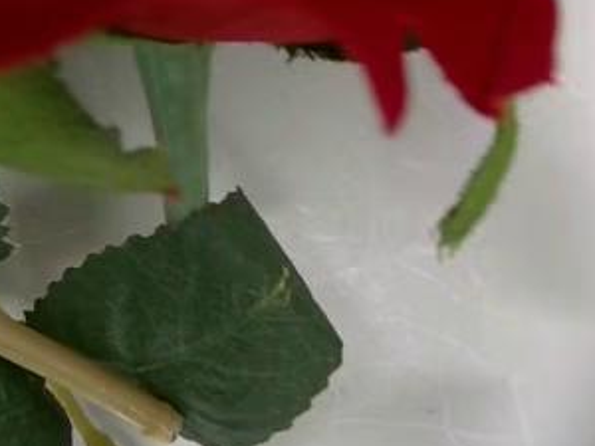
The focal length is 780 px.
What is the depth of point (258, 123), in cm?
9.8
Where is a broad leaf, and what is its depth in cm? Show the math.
Pixel: (217, 314)
Opposite edges: (127, 244), (258, 440)
Apparent size = √((258 - 127)² + (440 - 244)²) = 236 px
Real size ≈ 2.9 cm
Depth = focal length · real size / apparent size = 780 · 2.9 / 236 = 9.6 cm
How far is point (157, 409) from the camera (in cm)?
9.2
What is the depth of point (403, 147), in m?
0.101
